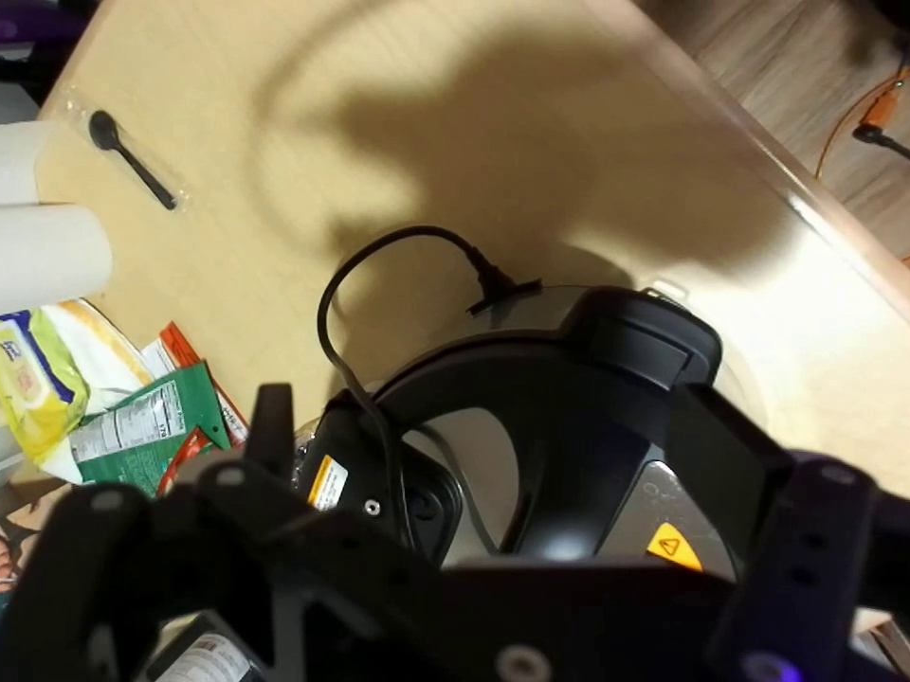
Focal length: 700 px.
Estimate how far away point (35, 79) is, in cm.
154.5
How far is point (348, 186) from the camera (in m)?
0.651
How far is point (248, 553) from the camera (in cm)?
10.2
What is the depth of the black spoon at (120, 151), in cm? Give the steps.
Actual size ≈ 12.3 cm
Endpoints: (91, 114), (161, 204)
Apparent size = √((161 - 91)² + (204 - 114)²) = 114 px
Depth = focal length · actual size / apparent size = 700 · 12.3 / 114 = 75.5 cm
